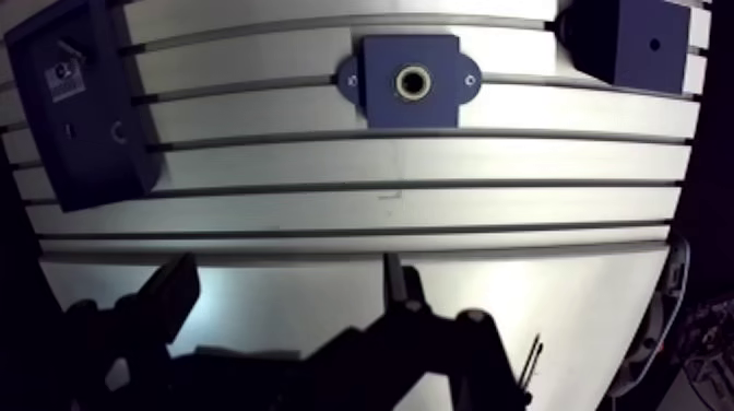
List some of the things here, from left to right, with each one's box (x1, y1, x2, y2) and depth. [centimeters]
- dark blue box: [5, 0, 159, 211]; 32.9 cm
- dark blue box: [556, 0, 690, 94]; 24.3 cm

